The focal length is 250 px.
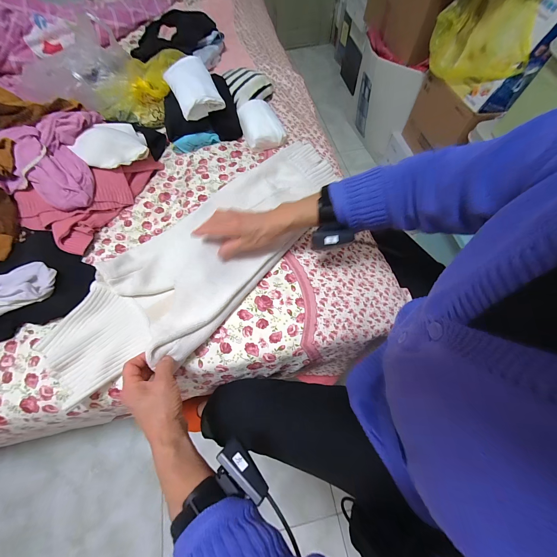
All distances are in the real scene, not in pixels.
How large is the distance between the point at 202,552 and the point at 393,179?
1.541 ft

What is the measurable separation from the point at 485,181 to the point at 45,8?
1513 millimetres

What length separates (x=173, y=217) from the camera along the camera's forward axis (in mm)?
555

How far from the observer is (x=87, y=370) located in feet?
1.323

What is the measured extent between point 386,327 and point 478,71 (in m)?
0.871

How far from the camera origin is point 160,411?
0.305 m

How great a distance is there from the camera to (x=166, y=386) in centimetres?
32.5

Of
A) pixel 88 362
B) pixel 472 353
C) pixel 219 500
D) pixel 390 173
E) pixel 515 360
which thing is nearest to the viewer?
pixel 515 360

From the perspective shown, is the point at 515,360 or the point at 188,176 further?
the point at 188,176

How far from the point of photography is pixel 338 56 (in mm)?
1780

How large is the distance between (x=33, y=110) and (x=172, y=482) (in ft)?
2.499

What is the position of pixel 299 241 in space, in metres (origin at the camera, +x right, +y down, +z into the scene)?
(0.044, -0.077, 0.512)

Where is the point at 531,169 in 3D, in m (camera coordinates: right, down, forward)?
(0.218, -0.094, 0.212)

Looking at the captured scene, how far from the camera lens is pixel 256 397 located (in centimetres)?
46.8

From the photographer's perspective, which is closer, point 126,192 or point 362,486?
point 362,486

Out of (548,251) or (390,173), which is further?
(390,173)

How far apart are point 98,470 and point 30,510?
0.172 m

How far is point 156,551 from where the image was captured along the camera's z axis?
0.654m

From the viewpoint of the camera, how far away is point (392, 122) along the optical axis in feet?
4.101

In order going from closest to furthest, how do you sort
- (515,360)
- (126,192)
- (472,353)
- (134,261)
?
(515,360)
(472,353)
(134,261)
(126,192)

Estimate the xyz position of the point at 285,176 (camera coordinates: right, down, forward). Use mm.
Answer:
(16, -240, 577)

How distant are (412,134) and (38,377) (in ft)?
4.670

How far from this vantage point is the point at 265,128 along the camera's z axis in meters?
0.604
